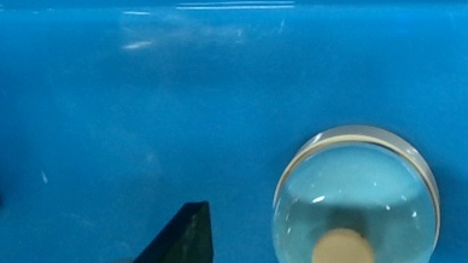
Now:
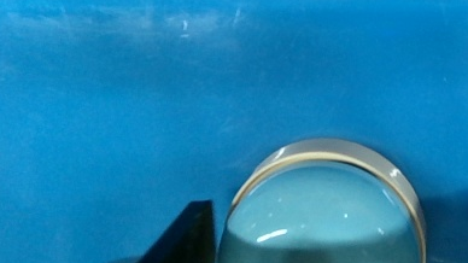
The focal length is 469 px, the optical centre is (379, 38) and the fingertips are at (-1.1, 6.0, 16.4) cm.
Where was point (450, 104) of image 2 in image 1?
[459, 95]
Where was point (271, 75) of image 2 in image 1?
[311, 73]
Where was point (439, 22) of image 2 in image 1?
[448, 28]
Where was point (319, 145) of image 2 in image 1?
[350, 129]
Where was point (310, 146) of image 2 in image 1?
[343, 130]
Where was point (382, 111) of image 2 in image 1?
[403, 102]
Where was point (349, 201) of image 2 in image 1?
[377, 173]
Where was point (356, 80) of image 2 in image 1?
[380, 76]
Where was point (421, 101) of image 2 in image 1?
[434, 93]
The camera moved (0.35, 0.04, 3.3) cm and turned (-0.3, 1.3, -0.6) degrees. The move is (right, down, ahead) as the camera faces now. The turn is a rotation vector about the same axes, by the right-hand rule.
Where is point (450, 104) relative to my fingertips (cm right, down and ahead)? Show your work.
Match in image 1: (459, 95)
Lens distortion: small
Corrected for the turn = (459, 95) rotated by (0.3, -1.3, 0.6) degrees = (447, 93)
Disparity in y = 93 - 104 = -11 px
Pixels from centre = 93 - 38 = 55 px
Depth = (focal length * move down - pixels from centre * move ahead) / disparity = (469 * 0.04 - 55 * 3.3) / (-11) = (18.76 - 181.5) / (-11) = -162.74 / (-11) = 14.8 cm
Right of the camera = (x - centre x) * depth / focal length = (450 - 379) * 14.8 / 469 = 2.2 cm
Down from the camera = (y - centre y) * depth / focal length = (104 - 38) * 14.8 / 469 = 2.1 cm
Offset = (right, down, depth) - fingertips = (2.2, 2.1, 14.8) - (-1.1, 6.0, 16.4) = (3.3, -3.9, -1.6) cm
Is that point where the fingertips would close? no
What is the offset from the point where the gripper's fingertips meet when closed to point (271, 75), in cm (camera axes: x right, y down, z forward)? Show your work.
Match in image 1: (311, 73)
Lens distortion: small
Corrected for the turn = (311, 73) rotated by (0.3, -1.3, 0.6) degrees = (300, 70)
Disparity in x = 300 - 271 = 29 px
Pixels from centre = 300 - 379 = -79 px
Depth = (focal length * move right - pixels from centre * move ahead) / disparity = (469 * 0.35 - (-79) * 3.3) / 29 = (164.15 - (-260.7)) / 29 = 424.85 / 29 = 14.7 cm
Right of the camera = (x - centre x) * depth / focal length = (271 - 379) * 14.7 / 469 = -3.4 cm
Down from the camera = (y - centre y) * depth / focal length = (75 - 38) * 14.7 / 469 = 1.2 cm
Offset = (right, down, depth) - fingertips = (-3.4, 1.2, 14.7) - (-1.1, 6.0, 16.4) = (-2.3, -4.8, -1.7) cm
Is that point where the fingertips would close? no
